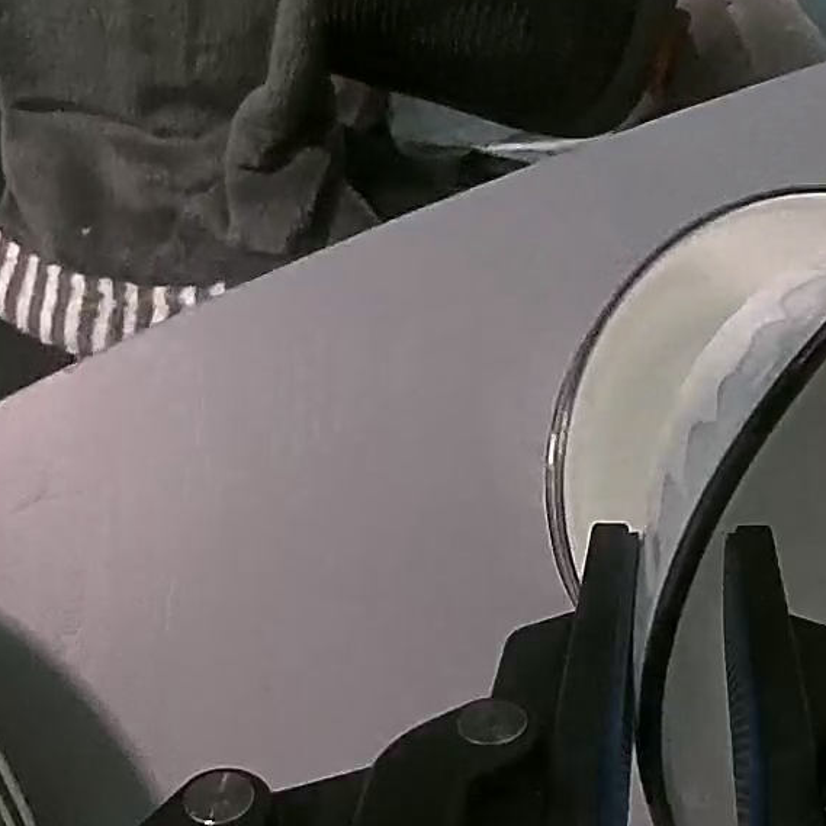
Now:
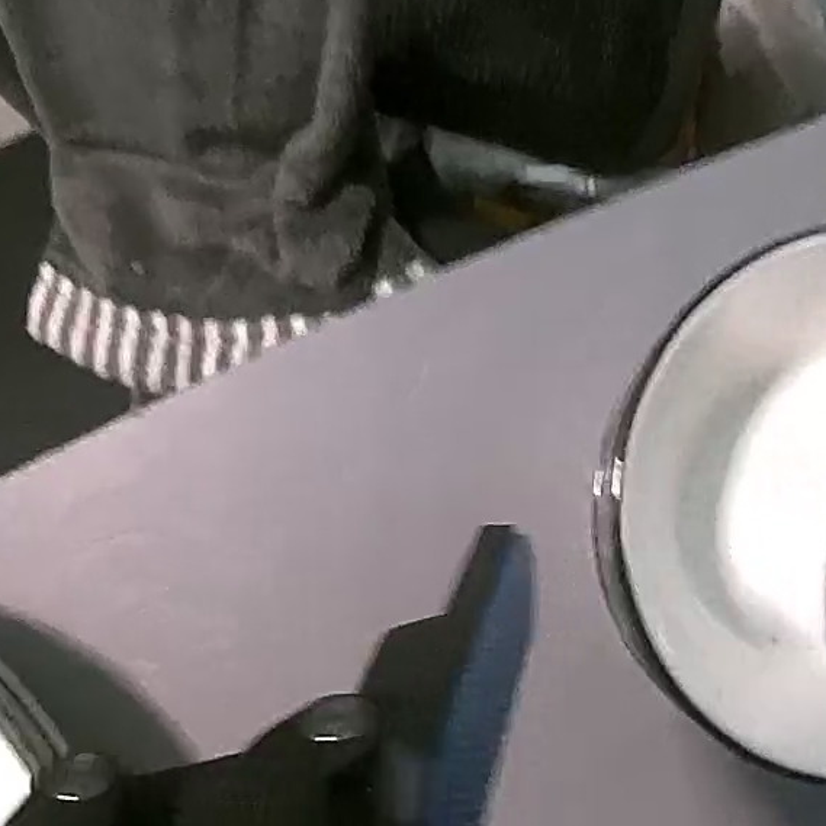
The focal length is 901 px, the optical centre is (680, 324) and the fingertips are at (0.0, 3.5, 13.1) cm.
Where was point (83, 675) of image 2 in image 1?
[4, 649]
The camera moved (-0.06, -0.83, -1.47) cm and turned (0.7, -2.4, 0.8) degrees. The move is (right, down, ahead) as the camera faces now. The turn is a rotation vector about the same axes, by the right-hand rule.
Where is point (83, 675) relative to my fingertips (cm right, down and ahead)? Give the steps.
Same point in image 1: (4, 649)
Lens distortion: too large to triangulate
Estimated depth ~ 19.7 cm
Right of the camera ~ -16.7 cm
Down from the camera ~ 9.8 cm
From the fingertips = (right, down, depth) - fingertips = (-16.7, 9.8, 19.7) - (0.0, 3.5, 13.1) = (-16.7, 6.3, 6.6) cm
Between the fingers? no
